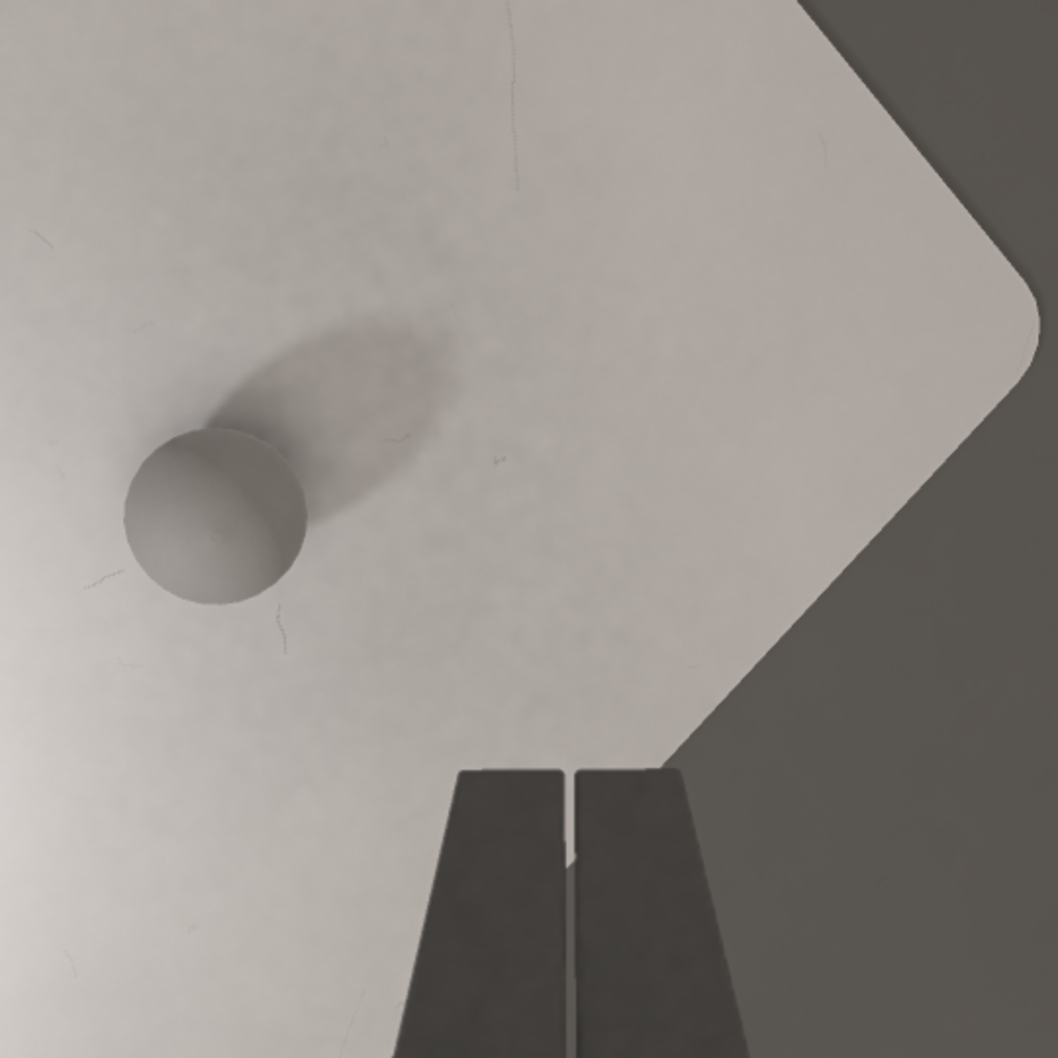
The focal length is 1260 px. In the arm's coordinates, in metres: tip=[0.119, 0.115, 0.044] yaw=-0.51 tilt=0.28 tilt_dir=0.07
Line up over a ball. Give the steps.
Ball: pixel (216, 516)
Where the gripper would land: (425, 559)
Gap right in the image ≈ -0.032 m
Gap up in the image ≈ 0.015 m
Image right, in the arm's axes = (cos(yaw), sin(yaw)) = (cos(-0.51), sin(-0.51)) = (0.873, -0.488)
Image up, in the arm's axes = (-sin(yaw), cos(yaw)) = (0.488, 0.873)
Move = gap right × image right + gap up × image up = -0.032 × (0.873, -0.488) + 0.015 × (0.488, 0.873) = (-0.021, 0.029) m
Goal = tip + move = (0.119, 0.115) + (-0.021, 0.029) = (0.098, 0.144) m
Distance to move = √((-0.021)² + 0.029²) = 0.036 m
Lined up before the move (within 0.02 m)? 0.036 ≥ 0.02, so no
